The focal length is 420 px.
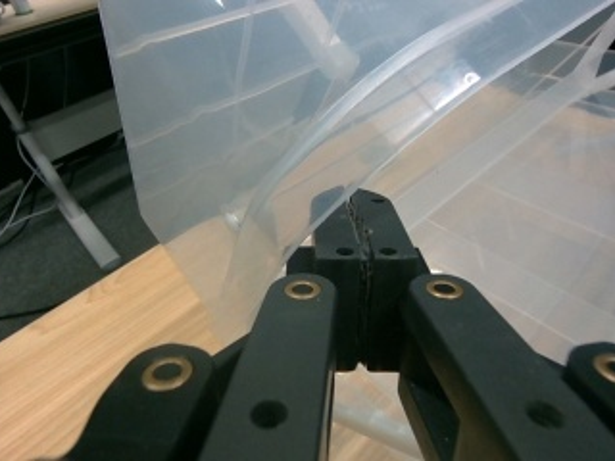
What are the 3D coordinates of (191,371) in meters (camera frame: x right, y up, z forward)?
(-0.017, -0.020, 0.060)

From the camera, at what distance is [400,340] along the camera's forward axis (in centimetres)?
8.5

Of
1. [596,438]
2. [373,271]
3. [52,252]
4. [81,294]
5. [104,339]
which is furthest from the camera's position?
[52,252]

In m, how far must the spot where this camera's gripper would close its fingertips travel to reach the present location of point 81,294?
0.38

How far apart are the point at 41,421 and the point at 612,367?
1.224 feet

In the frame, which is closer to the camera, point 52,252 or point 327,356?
point 327,356

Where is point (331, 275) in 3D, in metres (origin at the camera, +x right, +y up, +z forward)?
(0.005, -0.009, 0.087)

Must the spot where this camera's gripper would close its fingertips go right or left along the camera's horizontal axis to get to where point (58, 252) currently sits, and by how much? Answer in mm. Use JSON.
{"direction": "left", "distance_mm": 883}

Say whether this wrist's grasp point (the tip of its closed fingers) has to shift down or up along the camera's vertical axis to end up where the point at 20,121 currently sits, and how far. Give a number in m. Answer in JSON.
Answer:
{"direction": "up", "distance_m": 0.335}

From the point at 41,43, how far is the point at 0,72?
81.5 cm

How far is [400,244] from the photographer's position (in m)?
0.09

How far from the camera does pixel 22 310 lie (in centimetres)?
129.8

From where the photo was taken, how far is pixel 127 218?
62.55 inches

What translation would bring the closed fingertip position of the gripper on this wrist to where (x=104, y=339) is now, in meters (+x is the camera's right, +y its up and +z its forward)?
(-0.183, -0.099, 0.256)

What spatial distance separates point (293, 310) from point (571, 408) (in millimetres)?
42

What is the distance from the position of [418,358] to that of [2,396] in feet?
1.25

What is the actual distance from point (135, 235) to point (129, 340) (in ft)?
4.08

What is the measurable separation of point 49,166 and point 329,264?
1623 millimetres

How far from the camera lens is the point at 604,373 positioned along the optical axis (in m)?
0.06

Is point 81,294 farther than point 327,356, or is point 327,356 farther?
point 81,294

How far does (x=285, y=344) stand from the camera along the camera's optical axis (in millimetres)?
63

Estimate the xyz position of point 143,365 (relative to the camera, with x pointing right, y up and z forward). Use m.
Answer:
(-0.024, -0.020, 0.061)

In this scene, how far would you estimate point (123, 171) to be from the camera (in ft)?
6.01

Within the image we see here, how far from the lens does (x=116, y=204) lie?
1.67 metres

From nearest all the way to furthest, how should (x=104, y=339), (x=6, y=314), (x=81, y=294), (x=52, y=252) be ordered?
(x=104, y=339) → (x=81, y=294) → (x=6, y=314) → (x=52, y=252)

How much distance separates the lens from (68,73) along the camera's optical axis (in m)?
1.63

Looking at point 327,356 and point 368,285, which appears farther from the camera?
point 368,285
